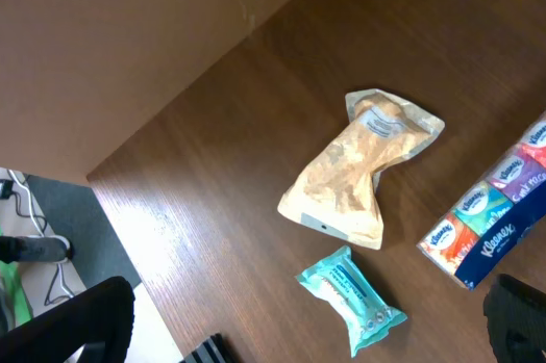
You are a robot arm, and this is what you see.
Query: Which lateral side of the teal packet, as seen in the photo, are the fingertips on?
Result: left
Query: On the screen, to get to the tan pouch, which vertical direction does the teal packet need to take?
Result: up
